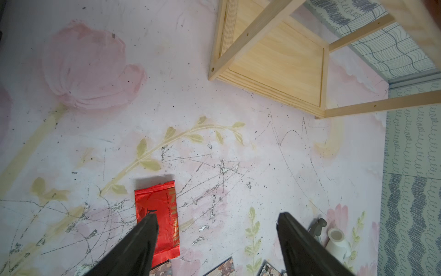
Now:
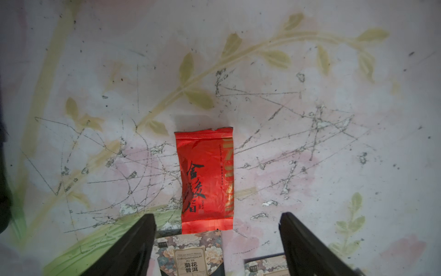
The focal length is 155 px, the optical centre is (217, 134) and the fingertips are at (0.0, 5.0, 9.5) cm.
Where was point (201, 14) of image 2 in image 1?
[151, 117]
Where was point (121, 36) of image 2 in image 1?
[94, 131]
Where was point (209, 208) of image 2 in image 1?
[161, 241]
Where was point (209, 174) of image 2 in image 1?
[160, 215]
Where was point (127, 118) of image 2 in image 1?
[93, 186]
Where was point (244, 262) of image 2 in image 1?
out of view
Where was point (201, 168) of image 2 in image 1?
[154, 212]
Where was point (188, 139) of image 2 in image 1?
[144, 193]
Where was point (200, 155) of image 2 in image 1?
[153, 202]
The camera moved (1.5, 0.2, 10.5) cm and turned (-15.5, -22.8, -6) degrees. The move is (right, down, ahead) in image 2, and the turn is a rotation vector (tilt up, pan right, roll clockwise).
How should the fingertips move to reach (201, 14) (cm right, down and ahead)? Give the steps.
Match in image 1: (151, 117)
Lens distortion: small
With the camera's turn undone = (151, 117) rotated by (15.5, 22.8, 6) degrees = (219, 71)
Disparity in y = 71 − 14 = 57 px
Pixels from centre = 71 − 134 = -63 px
Depth = (focal length × move down − pixels from centre × move ahead) ÷ disparity = (155 × 0.2 − (-63) × 10.5) ÷ 57 = (31 − (-661.5)) ÷ 57 = 692.5 ÷ 57 = 12.1 cm
Right of the camera ≈ -1.3 cm
Down from the camera ≈ -8.8 cm
From the fingertips = (right, down, depth) − fingertips = (-1.3, -8.8, 12.1) − (0.0, 5.0, 9.5) = (-1.3, -13.8, 2.6) cm
Would closing now pinch that exact spot? no
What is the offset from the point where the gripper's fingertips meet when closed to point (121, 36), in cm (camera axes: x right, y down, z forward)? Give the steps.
Match in image 1: (94, 131)
Lens distortion: small
With the camera's turn undone = (94, 131) rotated by (15.5, 22.8, 6) degrees = (173, 84)
Disparity in x = 173 − 121 = 52 px
Pixels from centre = 173 − 217 = -44 px
Depth = (focal length × move right − pixels from centre × move ahead) ÷ disparity = (155 × 1.5 − (-44) × 10.5) ÷ 52 = (232.5 − (-462)) ÷ 52 = 694.5 ÷ 52 = 13.4 cm
Right of the camera ≈ -8.3 cm
Down from the camera ≈ -8.0 cm
From the fingertips = (right, down, depth) − fingertips = (-8.3, -8.0, 13.4) − (0.0, 5.0, 9.5) = (-8.3, -13.0, 3.9) cm
Would closing now pinch that exact spot? no
